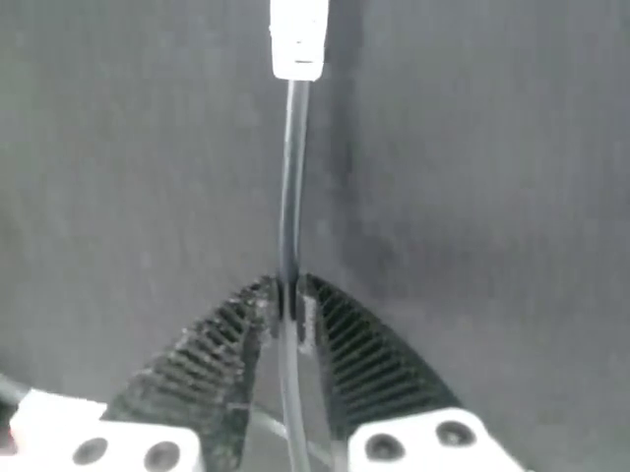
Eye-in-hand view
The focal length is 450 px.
Between point (520, 219) and point (312, 21), which is at greater depth? point (520, 219)
Between point (122, 181) and point (518, 110), which is at greater depth? point (122, 181)
Between point (209, 259) and point (334, 51), which is at greater depth? point (209, 259)
How far is point (518, 110) away from point (209, 259) in meters? Digits only. 0.105
